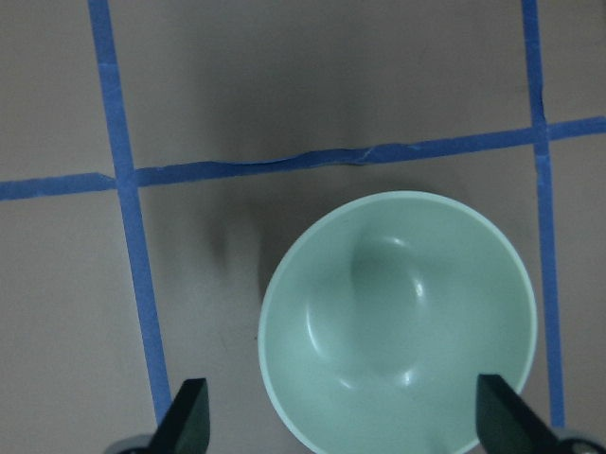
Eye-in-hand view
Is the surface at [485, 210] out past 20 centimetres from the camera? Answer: yes
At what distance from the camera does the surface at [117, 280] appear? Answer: 23.5 centimetres
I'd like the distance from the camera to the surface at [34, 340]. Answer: 23.2 centimetres
